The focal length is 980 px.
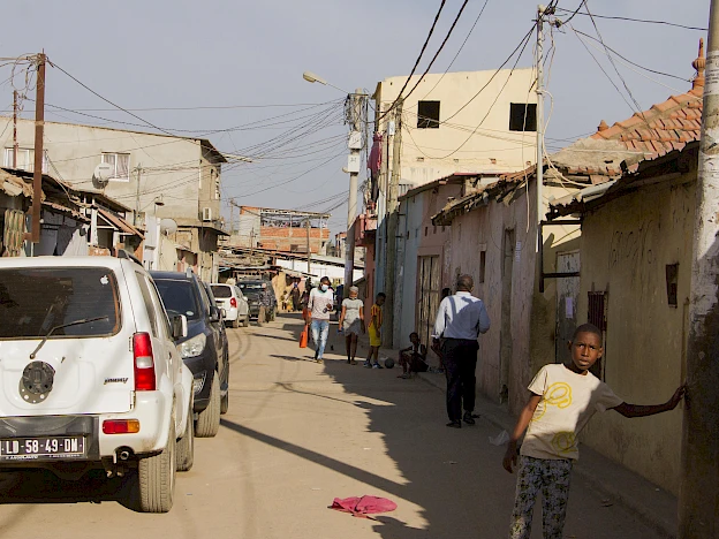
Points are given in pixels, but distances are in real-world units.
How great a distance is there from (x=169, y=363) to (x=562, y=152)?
8.49m

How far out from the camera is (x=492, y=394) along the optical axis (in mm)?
15780

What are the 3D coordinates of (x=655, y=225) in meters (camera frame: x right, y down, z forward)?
(2.67, -0.40, 8.88)

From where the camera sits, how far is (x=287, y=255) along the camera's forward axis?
207ft

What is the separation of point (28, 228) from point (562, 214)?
28.6 ft

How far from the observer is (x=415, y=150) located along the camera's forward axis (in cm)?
3968

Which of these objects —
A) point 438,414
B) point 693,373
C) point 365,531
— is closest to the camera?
point 693,373

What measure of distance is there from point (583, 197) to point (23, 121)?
3950 cm

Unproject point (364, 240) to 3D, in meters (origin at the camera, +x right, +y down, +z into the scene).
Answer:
(0.21, -1.19, 39.48)

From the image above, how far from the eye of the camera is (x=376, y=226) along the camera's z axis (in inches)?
1448

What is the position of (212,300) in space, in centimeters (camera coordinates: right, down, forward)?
(-202, 42, 1339)

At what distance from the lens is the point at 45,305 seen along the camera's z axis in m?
6.94

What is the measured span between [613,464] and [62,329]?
220 inches

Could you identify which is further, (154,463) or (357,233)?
(357,233)

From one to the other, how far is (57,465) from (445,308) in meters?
6.32

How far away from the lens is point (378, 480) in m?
8.69

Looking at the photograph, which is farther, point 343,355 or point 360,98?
point 360,98

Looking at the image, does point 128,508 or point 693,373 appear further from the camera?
point 128,508

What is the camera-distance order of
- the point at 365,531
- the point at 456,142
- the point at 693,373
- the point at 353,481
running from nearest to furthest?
the point at 693,373 < the point at 365,531 < the point at 353,481 < the point at 456,142

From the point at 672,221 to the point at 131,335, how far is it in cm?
463

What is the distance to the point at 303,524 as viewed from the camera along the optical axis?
696 centimetres

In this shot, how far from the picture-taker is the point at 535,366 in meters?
13.0

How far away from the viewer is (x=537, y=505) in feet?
27.5
